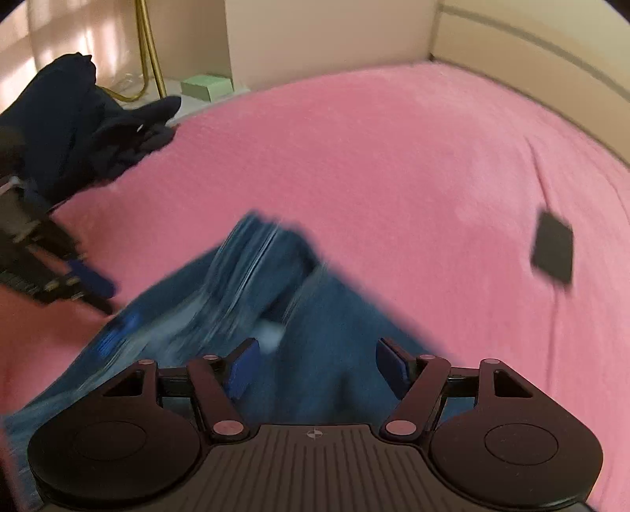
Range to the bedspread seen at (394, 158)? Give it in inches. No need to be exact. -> 15
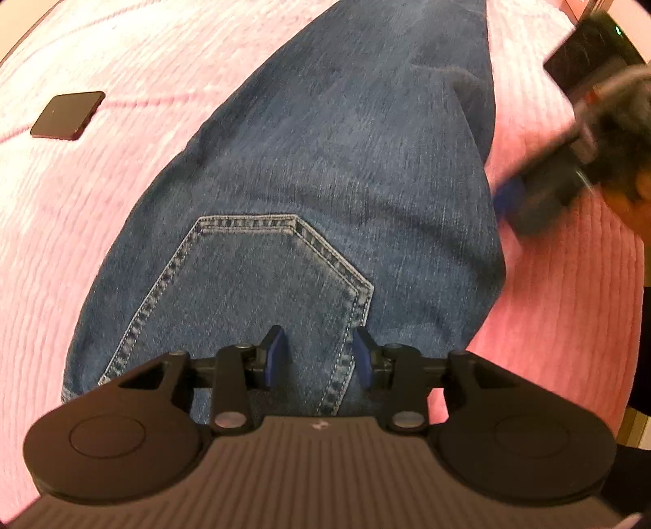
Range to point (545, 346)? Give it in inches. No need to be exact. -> 7
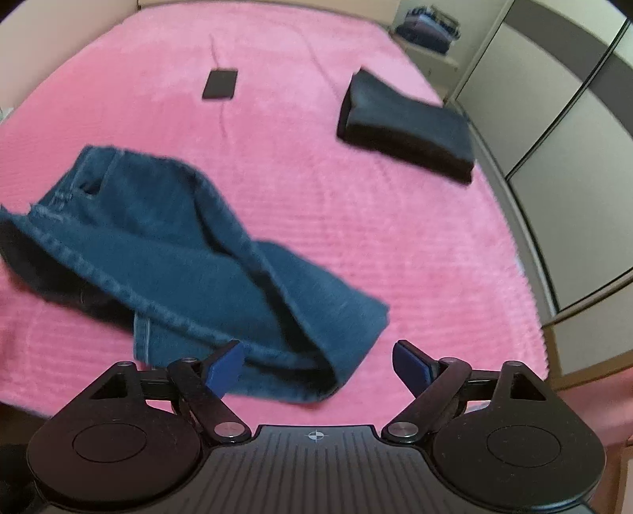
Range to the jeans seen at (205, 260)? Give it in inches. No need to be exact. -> 13
